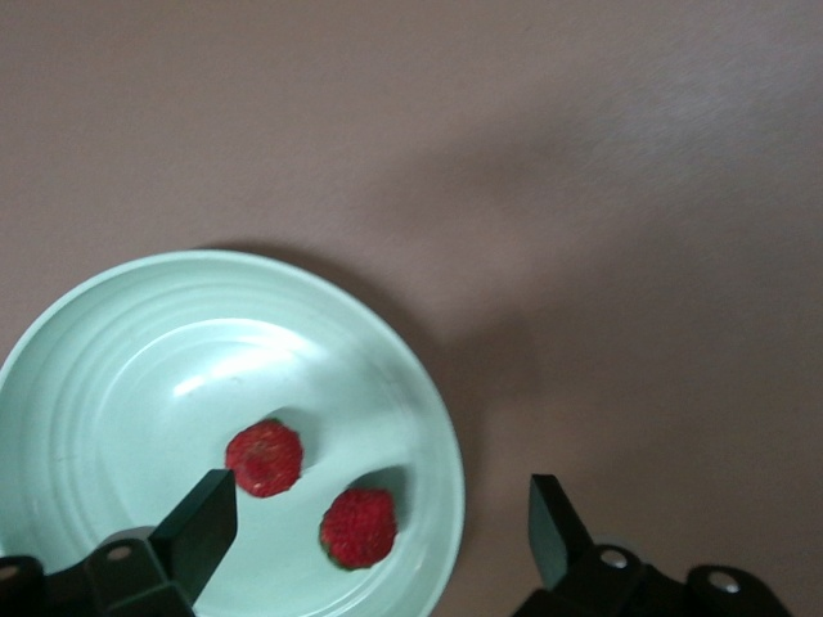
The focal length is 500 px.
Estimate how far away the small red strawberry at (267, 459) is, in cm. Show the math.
Actual size ≈ 2.9 cm
Endpoints: (248, 428), (286, 489)
Size in the image = √((286 − 248)² + (489 − 428)²) = 72 px
Distance = focal length × actual size ÷ size in the image = 500 × 2.9 ÷ 72 = 20.1 cm
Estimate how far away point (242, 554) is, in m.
0.23
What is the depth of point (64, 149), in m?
0.21
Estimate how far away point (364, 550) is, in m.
0.20
